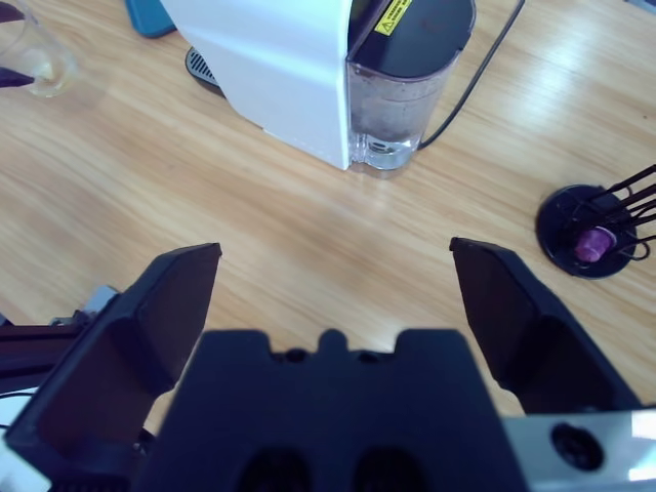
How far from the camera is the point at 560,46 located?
39.3 centimetres

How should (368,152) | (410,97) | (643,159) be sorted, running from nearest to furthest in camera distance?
(410,97)
(368,152)
(643,159)

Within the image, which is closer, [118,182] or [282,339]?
[282,339]

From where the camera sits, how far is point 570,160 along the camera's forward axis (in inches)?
14.41

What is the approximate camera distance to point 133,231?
1.275 feet

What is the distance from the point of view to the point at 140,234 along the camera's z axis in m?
0.387

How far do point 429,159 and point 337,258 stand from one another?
0.558ft

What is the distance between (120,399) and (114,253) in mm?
390

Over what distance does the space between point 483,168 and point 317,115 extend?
0.215 m

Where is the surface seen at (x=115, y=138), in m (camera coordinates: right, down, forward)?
(-0.304, -0.167, 0.416)

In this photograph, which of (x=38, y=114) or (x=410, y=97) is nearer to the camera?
(x=410, y=97)

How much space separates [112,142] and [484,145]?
493 millimetres

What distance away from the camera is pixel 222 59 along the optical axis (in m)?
0.298

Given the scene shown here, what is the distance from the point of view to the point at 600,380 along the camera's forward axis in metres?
0.059

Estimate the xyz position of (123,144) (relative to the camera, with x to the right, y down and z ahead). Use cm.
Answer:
(-29.0, -15.9, 41.3)

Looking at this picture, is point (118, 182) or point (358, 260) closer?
point (358, 260)

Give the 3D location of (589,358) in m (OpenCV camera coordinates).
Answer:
(0.052, 0.020, 0.062)

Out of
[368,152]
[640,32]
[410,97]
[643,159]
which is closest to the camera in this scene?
[410,97]

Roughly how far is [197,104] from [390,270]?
34.5 cm

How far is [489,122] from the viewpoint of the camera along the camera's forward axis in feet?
1.253

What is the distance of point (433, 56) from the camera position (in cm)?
21.5

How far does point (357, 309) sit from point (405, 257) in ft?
0.272

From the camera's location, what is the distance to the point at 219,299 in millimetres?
364
